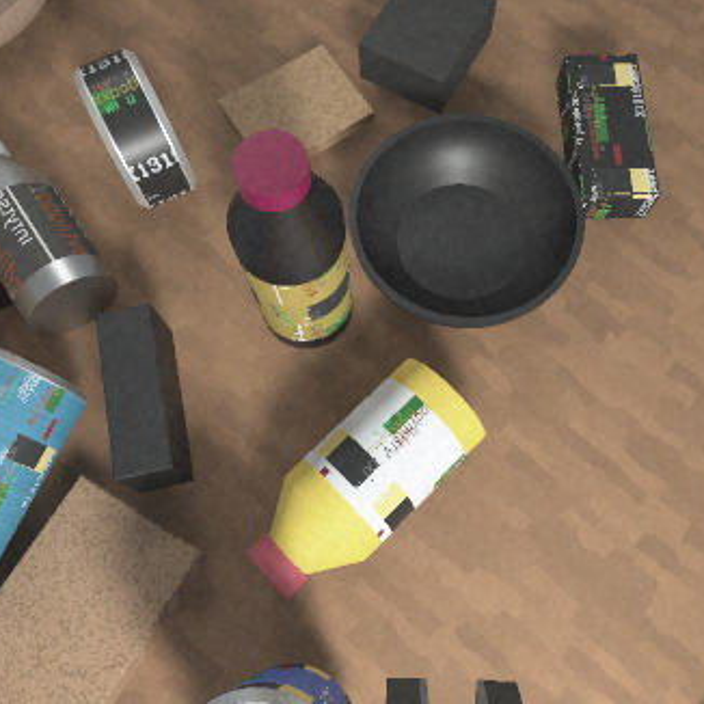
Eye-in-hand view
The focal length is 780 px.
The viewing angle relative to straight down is 18°.
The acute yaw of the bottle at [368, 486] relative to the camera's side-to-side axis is 44°.
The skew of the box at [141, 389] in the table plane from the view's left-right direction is 78°.
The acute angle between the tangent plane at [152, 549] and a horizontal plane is 0°.
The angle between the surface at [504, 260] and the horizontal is 0°.
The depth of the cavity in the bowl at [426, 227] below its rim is 3 centimetres.
